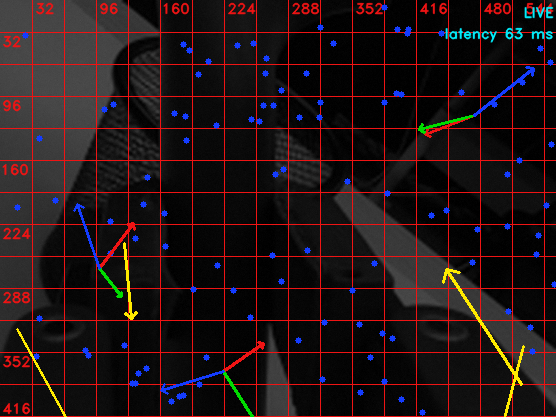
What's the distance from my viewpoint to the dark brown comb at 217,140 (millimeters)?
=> Around 94 mm.
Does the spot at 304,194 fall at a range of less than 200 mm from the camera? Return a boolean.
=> True
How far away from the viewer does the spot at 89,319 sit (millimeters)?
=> Around 68 mm.
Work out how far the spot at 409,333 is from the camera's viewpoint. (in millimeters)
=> Around 73 mm.
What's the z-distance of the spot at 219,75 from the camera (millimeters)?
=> Around 93 mm.
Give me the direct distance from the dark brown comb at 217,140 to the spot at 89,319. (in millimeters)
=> Around 36 mm.
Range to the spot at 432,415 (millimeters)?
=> Around 63 mm.
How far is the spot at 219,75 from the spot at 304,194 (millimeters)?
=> Around 25 mm.
